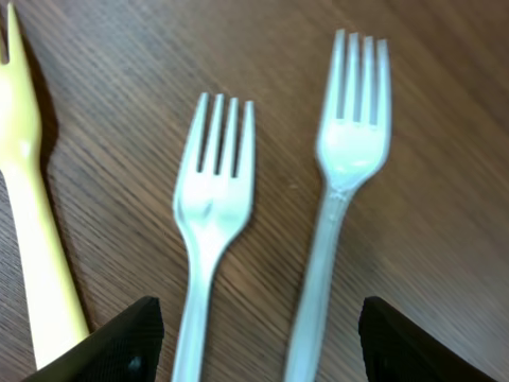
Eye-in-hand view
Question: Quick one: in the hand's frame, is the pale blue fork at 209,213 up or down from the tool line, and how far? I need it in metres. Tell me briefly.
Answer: Offset is 0.009 metres up.

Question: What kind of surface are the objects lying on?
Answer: A brown wood-grain surface

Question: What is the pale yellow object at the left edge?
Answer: A fork

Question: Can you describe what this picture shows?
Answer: Three pastel-coloured forks lie on a brown wood-grain surface, with two black gripper fingertips at the bottom of the view.

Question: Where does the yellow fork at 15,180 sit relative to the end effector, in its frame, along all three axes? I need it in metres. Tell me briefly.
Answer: 0.089 metres to the left, 0.022 metres up and 0.041 metres forward, relative to the hand.

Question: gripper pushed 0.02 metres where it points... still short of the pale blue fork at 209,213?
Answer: Yes

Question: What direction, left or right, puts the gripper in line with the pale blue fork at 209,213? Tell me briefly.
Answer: left

